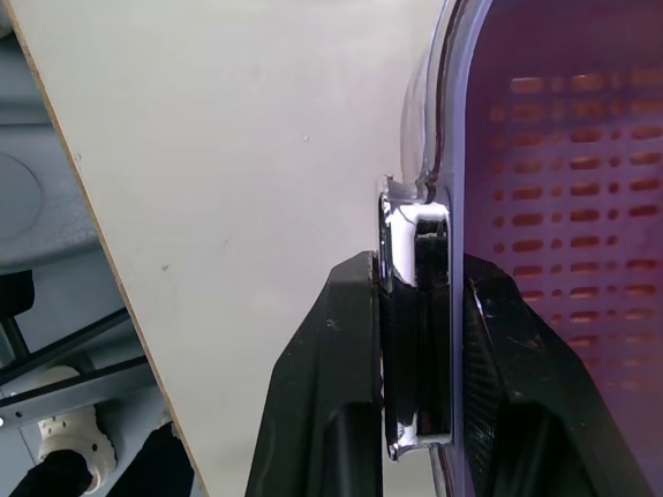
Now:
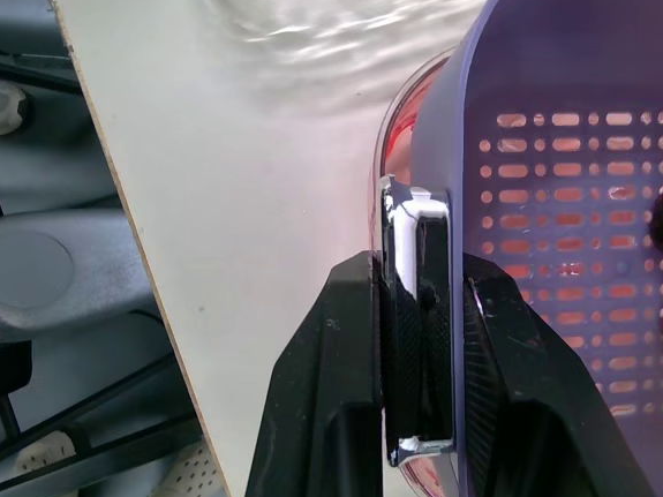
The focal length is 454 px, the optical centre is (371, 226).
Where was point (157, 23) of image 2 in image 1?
out of view
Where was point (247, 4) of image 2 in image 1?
out of view
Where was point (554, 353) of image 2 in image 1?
on the gripper
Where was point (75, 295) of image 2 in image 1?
[47, 227]
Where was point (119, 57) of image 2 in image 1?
out of view
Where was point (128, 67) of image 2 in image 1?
out of view
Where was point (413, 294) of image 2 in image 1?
moved
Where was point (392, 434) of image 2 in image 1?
on the gripper
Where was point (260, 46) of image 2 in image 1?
out of view
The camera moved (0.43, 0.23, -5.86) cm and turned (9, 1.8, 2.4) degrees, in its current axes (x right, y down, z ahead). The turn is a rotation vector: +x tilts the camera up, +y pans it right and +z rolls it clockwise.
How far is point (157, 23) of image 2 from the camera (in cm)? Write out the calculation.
Match in image 1: out of view, so can't triangulate
Depth by eye ≈ 19.7 cm
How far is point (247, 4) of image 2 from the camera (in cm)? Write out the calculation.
Match in image 1: out of view, so can't triangulate
Depth by eye ≈ 19.9 cm
